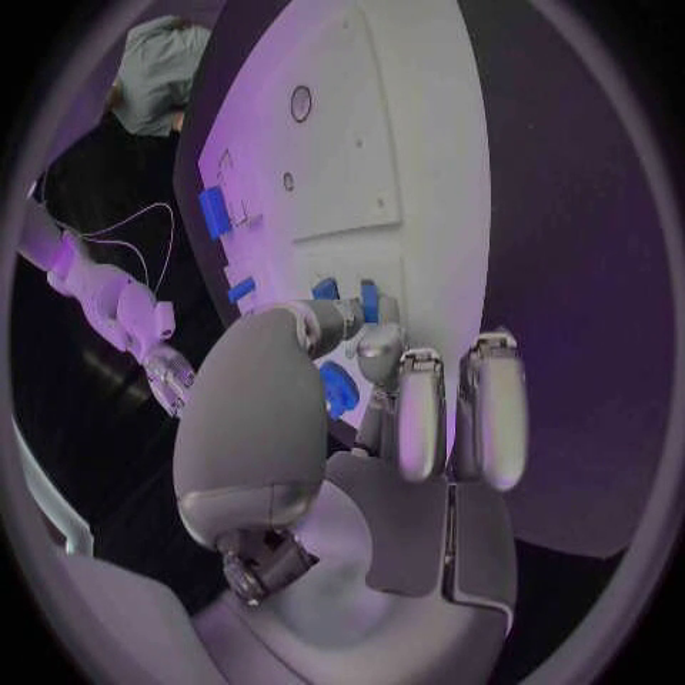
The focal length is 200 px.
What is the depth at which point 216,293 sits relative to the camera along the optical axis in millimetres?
471

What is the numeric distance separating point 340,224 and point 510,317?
0.406 feet

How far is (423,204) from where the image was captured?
95 millimetres

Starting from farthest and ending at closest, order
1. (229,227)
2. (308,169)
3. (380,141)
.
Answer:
(229,227)
(308,169)
(380,141)

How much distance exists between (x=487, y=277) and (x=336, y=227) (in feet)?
0.34

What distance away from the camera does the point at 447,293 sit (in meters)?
0.11

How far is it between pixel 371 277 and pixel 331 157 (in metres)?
0.07

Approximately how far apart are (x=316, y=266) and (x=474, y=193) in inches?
5.08

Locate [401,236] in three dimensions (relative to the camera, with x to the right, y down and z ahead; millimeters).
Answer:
(36, -54, 113)

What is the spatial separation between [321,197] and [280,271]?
10.3cm

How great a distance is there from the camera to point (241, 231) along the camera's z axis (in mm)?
223

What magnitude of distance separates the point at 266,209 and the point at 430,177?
164mm

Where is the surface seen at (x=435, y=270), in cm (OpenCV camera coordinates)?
(5.7, -3.6, 11.0)

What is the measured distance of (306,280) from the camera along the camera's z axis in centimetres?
18.4

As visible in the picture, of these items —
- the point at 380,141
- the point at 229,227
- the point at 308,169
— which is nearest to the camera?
the point at 380,141

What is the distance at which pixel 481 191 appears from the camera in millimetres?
73

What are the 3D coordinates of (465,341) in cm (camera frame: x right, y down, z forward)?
(8.3, 0.0, 11.6)

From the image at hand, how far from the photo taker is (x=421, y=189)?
0.299ft

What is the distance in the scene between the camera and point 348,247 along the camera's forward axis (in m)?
0.14

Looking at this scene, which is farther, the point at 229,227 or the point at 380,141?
the point at 229,227

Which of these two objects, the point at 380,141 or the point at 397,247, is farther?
the point at 397,247

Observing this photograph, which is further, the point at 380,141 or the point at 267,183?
the point at 267,183

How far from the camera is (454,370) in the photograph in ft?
0.43
